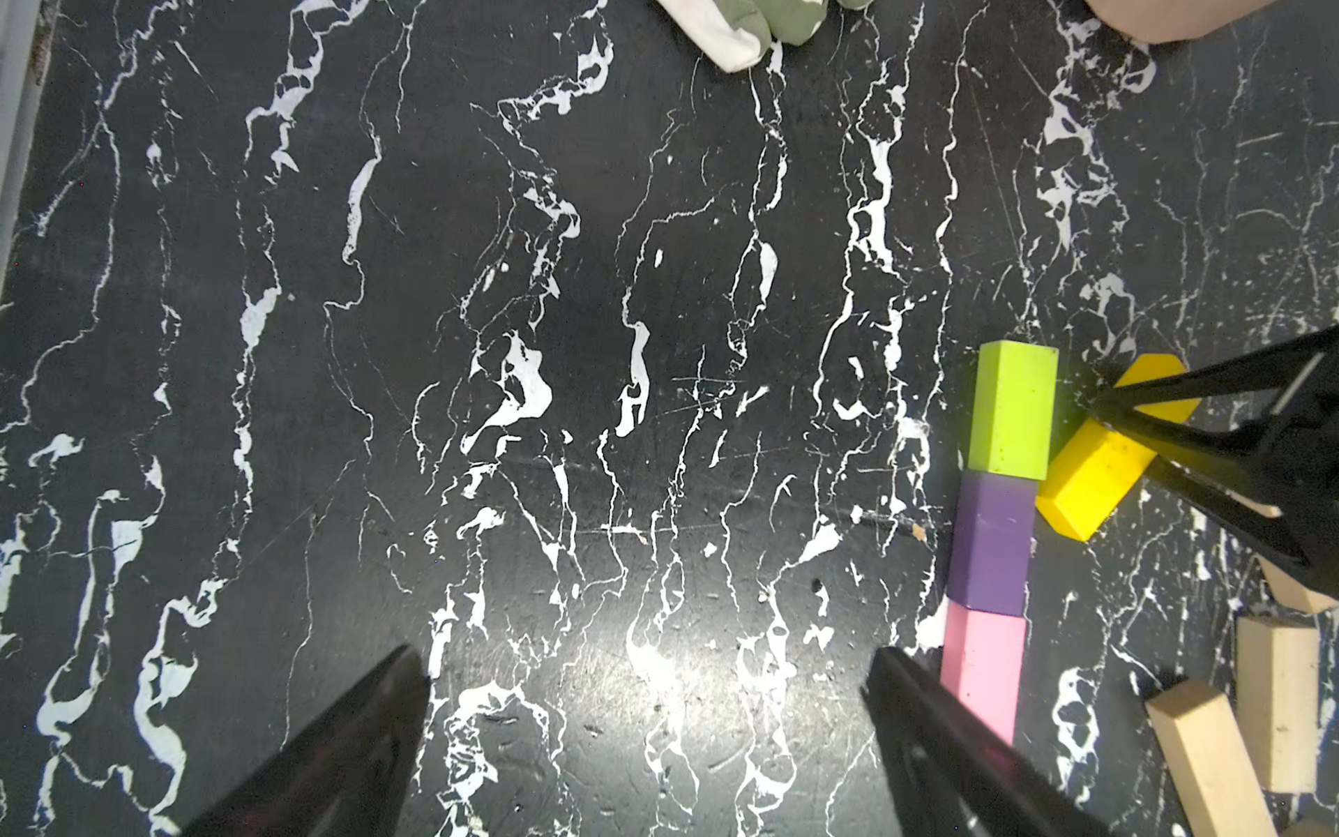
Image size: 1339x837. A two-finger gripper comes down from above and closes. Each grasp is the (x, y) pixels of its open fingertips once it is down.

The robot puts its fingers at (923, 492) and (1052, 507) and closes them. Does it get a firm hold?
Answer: No

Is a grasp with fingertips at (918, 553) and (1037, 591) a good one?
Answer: Yes

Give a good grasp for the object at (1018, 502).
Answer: [[924, 520], [1042, 546]]

